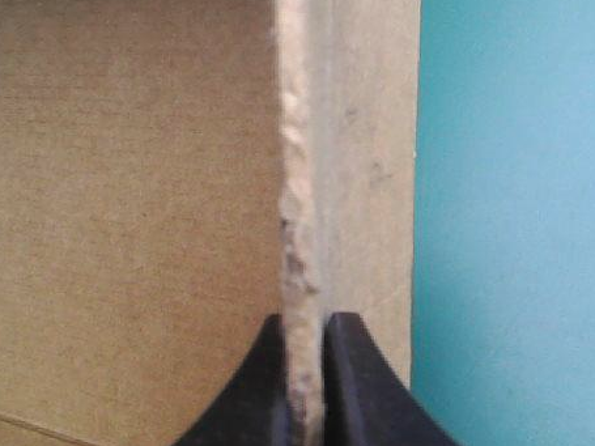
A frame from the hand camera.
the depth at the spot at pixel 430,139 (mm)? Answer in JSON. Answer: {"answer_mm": 416}
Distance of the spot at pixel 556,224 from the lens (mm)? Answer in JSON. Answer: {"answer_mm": 382}
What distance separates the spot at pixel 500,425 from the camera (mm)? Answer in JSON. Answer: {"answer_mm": 366}
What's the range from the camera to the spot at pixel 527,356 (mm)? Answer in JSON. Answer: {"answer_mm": 370}
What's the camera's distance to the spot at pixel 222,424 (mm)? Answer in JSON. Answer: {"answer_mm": 82}
